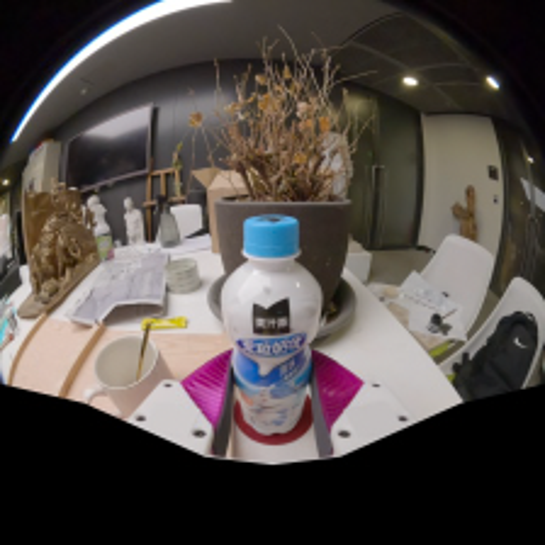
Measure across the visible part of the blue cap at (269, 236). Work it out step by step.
Actual size ≈ 2.6 cm
Edges: (244, 236), (298, 236)
Size in pixels = 298 - 244 = 54 px
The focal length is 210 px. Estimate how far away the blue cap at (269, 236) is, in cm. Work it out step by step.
Distance = focal length · actual size / size in pixels = 210 · 2.6 / 54 = 10.1 cm
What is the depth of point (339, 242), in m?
0.29
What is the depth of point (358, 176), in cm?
262.4
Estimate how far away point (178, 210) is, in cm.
150.4
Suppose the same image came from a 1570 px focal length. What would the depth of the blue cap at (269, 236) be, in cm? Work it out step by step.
Distance = focal length · actual size / size in pixels = 1570 · 2.6 / 54 = 75.6 cm
